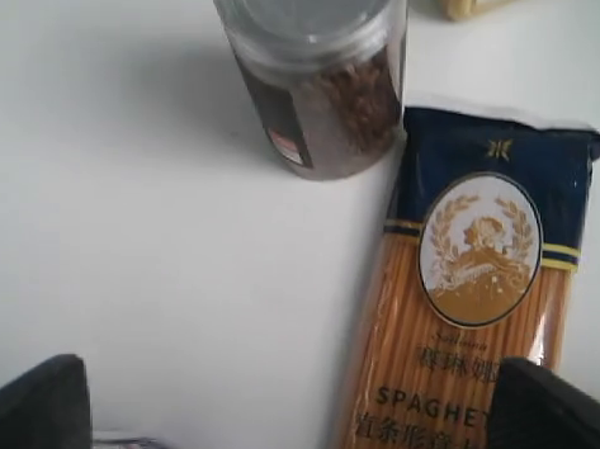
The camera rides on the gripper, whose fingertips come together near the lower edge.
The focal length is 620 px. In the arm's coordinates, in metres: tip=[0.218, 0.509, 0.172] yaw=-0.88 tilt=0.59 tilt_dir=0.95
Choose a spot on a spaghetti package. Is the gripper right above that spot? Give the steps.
Spaghetti package: at (456, 360)
Going straight down, the gripper lands at: (339, 413)
Gap right in the picture ~ 0.050 m
Gap up in the picture ~ 0.024 m
Picture right, in the arm's axes = (cos(yaw), sin(yaw)) = (cos(-0.88), sin(-0.88)) = (0.637, -0.771)
Picture up, in the arm's axes = (-sin(yaw), cos(yaw)) = (0.771, 0.637)
Move = gap right * picture right + gap up * picture up = 0.050 * (0.637, -0.771) + 0.024 * (0.771, 0.637) = (0.050, -0.023) m
New position = tip + move = (0.218, 0.509) + (0.050, -0.023) = (0.268, 0.486) m
Length of the move = sqrt(0.050**2 + (-0.023)**2) = 0.055 m
Lined up (within 0.02 m)? 0.055 >= 0.02, so no
